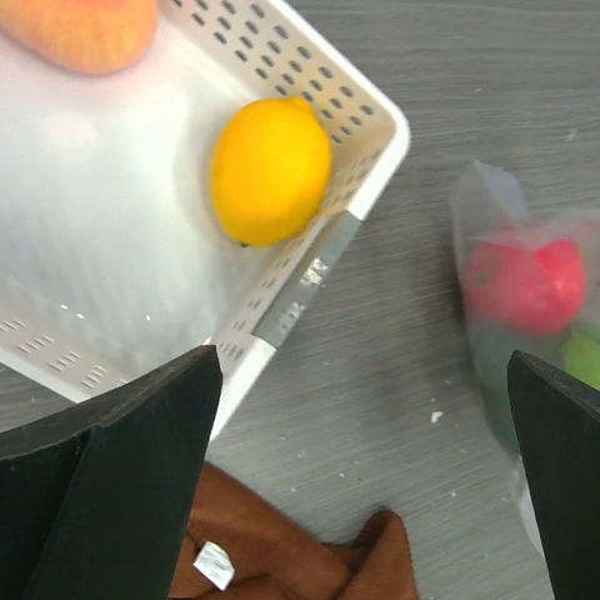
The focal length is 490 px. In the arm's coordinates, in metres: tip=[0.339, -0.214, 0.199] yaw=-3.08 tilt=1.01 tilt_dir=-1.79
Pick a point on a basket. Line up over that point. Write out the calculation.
Basket: at (108, 271)
Where the gripper would land: (282, 348)
Gap right in the picture ≈ -0.084 m
Gap up in the picture ≈ 0.041 m
Picture right, in the arm's axes = (cos(yaw), sin(yaw)) = (cos(-3.08), sin(-3.08)) = (-0.998, -0.062)
Picture up, in the arm's axes = (-sin(yaw), cos(yaw)) = (0.062, -0.998)
Move = gap right × picture right + gap up × picture up = -0.084 × (-0.998, -0.062) + 0.041 × (0.062, -0.998) = (0.086, -0.036) m
Target = tip + move = (0.339, -0.214) + (0.086, -0.036) = (0.425, -0.250) m
Distance to move = √(0.086² + (-0.036)²) = 0.093 m
Lined up before moving (within 0.02 m)? 0.093 ≥ 0.02, so no
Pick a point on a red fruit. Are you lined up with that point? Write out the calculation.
Red fruit: at (529, 290)
Where the gripper would land: (282, 348)
Gap right in the picture ≈ 0.157 m
Gap up in the picture ≈ 0.036 m
Picture right, in the arm's axes = (cos(yaw), sin(yaw)) = (cos(-3.08), sin(-3.08)) = (-0.998, -0.062)
Picture up, in the arm's axes = (-sin(yaw), cos(yaw)) = (0.062, -0.998)
Move = gap right × picture right + gap up × picture up = 0.157 × (-0.998, -0.062) + 0.036 × (0.062, -0.998) = (-0.154, -0.046) m
Target = tip + move = (0.339, -0.214) + (-0.154, -0.046) = (0.185, -0.260) m
Distance to move = √((-0.154)² + (-0.046)²) = 0.161 m
Lined up (within 0.02 m)? 0.161 ≥ 0.02, so no
